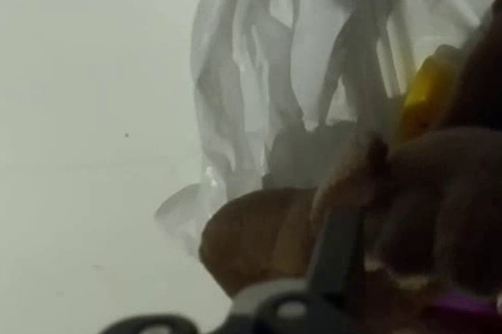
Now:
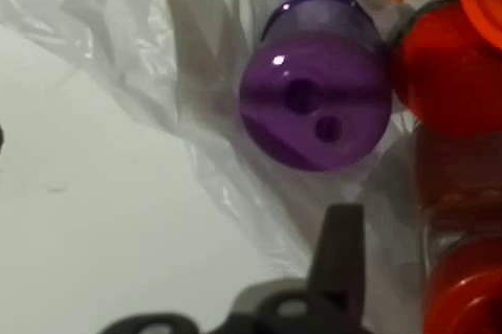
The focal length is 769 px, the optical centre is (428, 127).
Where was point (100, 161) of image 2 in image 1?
hidden
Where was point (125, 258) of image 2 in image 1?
out of view
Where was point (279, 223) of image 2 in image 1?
out of view
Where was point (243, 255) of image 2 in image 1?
out of view
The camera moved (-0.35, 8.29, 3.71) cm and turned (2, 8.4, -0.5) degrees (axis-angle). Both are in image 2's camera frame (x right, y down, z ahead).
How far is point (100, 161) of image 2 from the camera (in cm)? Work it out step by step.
Same point in image 1: hidden, so can't triangulate
Depth ~ 29.5 cm
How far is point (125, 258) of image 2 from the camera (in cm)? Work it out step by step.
Same point in image 1: out of view, so can't triangulate
Depth ~ 31.3 cm
